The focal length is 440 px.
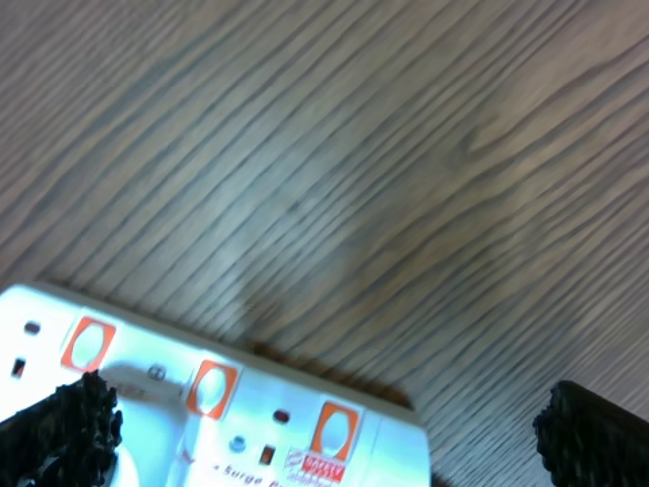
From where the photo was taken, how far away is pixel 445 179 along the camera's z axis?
0.197 metres

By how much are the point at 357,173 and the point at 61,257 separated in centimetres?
14.1

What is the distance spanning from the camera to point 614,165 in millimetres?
195

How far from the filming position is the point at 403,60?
195mm

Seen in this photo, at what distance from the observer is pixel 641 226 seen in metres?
0.196

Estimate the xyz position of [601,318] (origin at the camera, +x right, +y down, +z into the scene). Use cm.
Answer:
(12.8, 3.5, 19.8)

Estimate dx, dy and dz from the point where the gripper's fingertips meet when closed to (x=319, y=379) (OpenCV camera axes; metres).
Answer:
(-0.004, 0.026, 0.102)

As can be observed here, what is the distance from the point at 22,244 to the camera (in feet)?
0.669

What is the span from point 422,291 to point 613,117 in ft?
0.386

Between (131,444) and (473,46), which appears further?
(473,46)

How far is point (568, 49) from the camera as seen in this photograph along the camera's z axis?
0.193 m

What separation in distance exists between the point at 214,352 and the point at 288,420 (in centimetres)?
4.2

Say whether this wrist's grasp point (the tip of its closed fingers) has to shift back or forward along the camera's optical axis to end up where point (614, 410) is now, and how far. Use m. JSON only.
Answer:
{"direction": "back", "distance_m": 0.019}

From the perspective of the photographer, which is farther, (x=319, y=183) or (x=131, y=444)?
(x=319, y=183)

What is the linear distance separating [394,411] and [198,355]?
8.7 centimetres

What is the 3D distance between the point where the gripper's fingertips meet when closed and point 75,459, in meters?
0.051

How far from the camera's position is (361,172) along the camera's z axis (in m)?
0.198

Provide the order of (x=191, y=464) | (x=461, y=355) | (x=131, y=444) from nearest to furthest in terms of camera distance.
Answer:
1. (x=131, y=444)
2. (x=191, y=464)
3. (x=461, y=355)

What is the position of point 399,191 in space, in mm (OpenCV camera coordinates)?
(34, -24, 198)

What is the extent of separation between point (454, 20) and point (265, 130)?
0.322ft

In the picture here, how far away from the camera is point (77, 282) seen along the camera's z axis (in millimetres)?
204

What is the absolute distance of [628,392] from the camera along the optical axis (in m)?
0.199

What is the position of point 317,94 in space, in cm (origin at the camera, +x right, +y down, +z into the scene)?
(-0.3, -6.7, 19.7)

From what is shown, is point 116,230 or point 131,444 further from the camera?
point 116,230

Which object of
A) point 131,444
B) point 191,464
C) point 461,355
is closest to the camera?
point 131,444

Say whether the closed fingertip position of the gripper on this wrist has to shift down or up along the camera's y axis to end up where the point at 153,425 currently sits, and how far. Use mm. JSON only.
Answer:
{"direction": "down", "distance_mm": 28}

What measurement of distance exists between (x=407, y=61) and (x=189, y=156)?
0.351 ft
